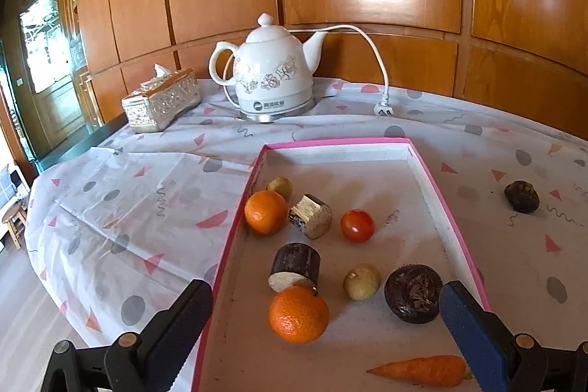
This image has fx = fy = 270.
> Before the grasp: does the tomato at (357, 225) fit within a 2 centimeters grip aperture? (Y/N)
N.
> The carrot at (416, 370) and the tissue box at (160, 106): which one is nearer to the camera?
The carrot.
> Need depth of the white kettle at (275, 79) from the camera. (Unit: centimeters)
42.3 centimeters.
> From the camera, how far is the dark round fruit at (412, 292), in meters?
0.171 meters.
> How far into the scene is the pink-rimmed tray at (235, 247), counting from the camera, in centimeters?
22.0 centimeters.
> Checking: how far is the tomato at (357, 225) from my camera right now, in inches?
8.9 inches.
